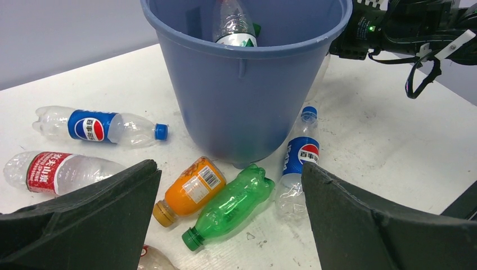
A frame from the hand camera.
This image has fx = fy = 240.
### the move from the orange juice bottle at pixel x=199, y=183 to the Pepsi bottle at pixel x=126, y=129 in camera left/right, up/down, forward/back? [inches] Positive means right and up and forward. Answer in JSON.
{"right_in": -5.9, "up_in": 3.3, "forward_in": 3.4}

### Is the green bottle at pixel x=246, y=192 positioned on the right or on the left of the Pepsi bottle at pixel x=126, y=129, as seen in the image? Answer in JSON.
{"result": "right"}

### Is the green bottle at pixel x=246, y=192 too big across to fit between gripper fingers set to 5 in? Answer in JSON.
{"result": false}

### Does the Pepsi bottle at pixel x=126, y=129 come in wider than 0.9 in? Answer in JSON.
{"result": true}

### In the picture, does the path from the green bottle at pixel x=246, y=192 to the Pepsi bottle at pixel x=126, y=129 go down or up? Answer in JSON.
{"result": "up"}

### Compared with 0.9 in, is the orange juice bottle at pixel x=199, y=183 wider? Answer in JSON.
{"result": true}

